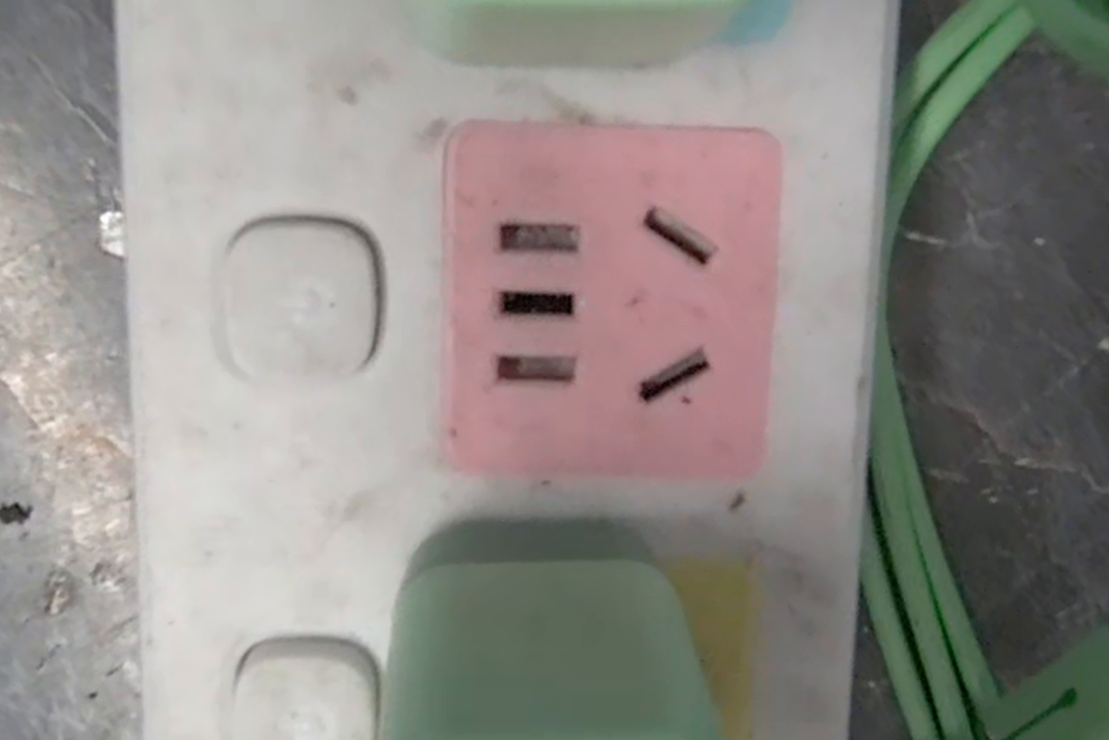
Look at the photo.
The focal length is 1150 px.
Interpolating halfway from the white power strip toward the pink socket, is the new point to the right or left of where you started? Right
Supposing the image were spun a quarter turn twice, would the white power strip lie to the left or right of the pink socket? Right
